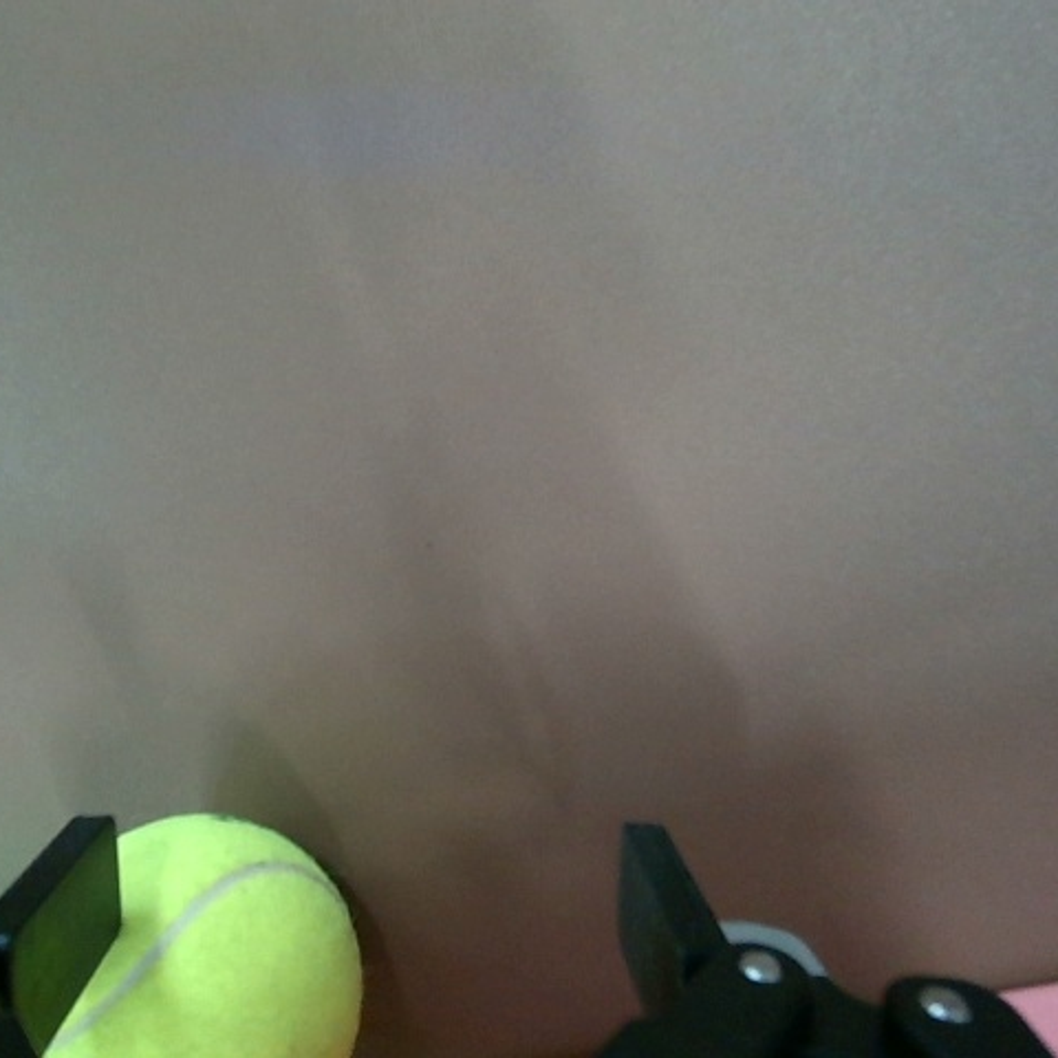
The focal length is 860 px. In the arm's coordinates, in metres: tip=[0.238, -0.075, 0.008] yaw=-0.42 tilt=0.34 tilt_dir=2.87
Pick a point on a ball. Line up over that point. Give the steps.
Ball: at (234, 953)
Going straight down, the gripper lands at: (407, 802)
Offset right in the image ≈ -0.016 m
Offset up in the image ≈ -0.009 m
Image right, in the arm's axes = (cos(yaw), sin(yaw)) = (cos(-0.42), sin(-0.42)) = (0.913, -0.408)
Image up, in the arm's axes = (-sin(yaw), cos(yaw)) = (0.408, 0.913)
Move = offset right × image right + offset up × image up = -0.016 × (0.913, -0.408) + (-0.009) × (0.408, 0.913) = (-0.018, -0.002) m
Target = tip + move = (0.238, -0.075) + (-0.018, -0.002) = (0.220, -0.077) m
Distance to move = √((-0.018)² + (-0.002)²) = 0.018 m
Lined up before the move (within 0.02 m)? 0.018 < 0.02, so yes
